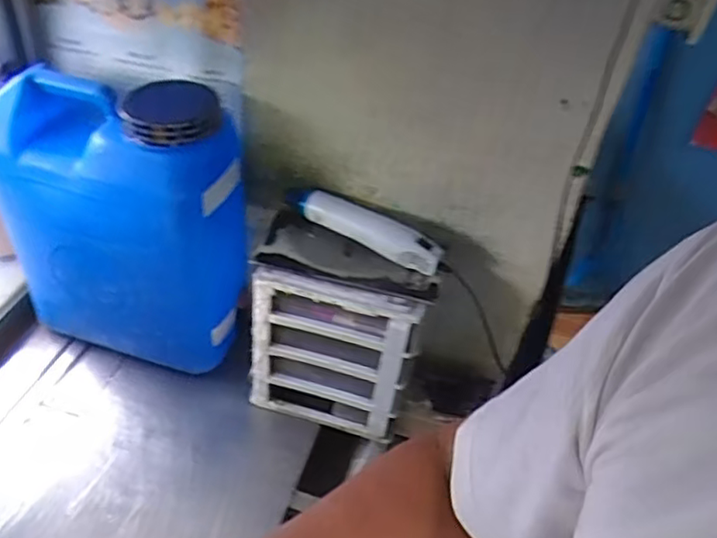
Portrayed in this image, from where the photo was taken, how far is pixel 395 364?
0.793m

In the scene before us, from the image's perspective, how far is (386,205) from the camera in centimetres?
82.8

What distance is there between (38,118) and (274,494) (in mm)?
567

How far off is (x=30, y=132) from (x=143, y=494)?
483 mm

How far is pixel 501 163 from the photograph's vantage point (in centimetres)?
75.3

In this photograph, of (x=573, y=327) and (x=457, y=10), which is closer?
(x=457, y=10)

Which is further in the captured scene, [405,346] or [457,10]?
[405,346]

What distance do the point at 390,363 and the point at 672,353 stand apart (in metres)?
0.576

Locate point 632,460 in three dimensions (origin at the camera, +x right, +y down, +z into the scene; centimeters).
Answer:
(9.9, 7.0, 23.0)

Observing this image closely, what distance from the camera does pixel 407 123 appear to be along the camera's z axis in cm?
73.6

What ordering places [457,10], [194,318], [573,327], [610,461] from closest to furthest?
[610,461] < [457,10] < [194,318] < [573,327]

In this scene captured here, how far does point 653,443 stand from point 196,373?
794 millimetres

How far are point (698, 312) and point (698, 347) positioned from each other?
0.013 meters

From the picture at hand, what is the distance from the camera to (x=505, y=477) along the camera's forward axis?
321 millimetres

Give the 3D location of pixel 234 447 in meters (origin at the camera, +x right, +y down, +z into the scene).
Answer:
(-0.174, 0.251, 0.861)

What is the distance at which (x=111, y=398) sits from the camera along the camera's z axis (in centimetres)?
90.3

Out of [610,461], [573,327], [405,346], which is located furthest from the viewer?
[573,327]

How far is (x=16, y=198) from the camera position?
2.528ft

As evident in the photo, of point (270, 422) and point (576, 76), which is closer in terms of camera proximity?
point (576, 76)

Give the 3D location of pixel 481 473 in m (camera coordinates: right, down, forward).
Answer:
(0.066, 0.110, 0.337)

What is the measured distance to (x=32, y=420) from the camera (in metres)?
0.867

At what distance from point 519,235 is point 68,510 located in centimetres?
67.0

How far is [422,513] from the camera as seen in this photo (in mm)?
386
